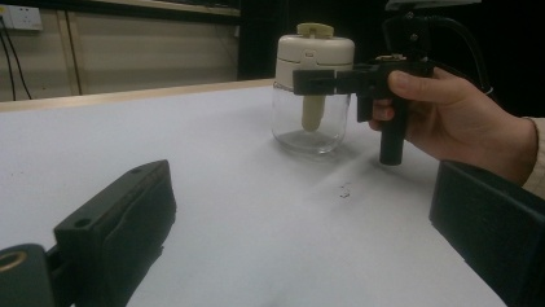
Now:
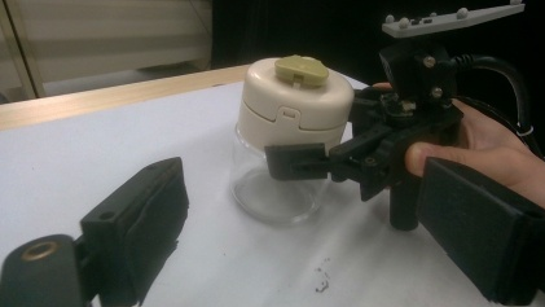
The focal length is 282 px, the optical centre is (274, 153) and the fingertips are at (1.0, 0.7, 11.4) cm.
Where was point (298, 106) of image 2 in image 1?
[314, 47]
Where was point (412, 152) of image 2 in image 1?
[392, 75]
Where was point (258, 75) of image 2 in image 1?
[289, 36]
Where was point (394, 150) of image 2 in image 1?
[380, 70]
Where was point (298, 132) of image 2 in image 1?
[316, 67]
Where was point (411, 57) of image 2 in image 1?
[399, 17]
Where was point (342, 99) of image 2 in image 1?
[346, 44]
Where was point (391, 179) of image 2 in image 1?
[379, 91]
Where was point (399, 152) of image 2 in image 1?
[384, 74]
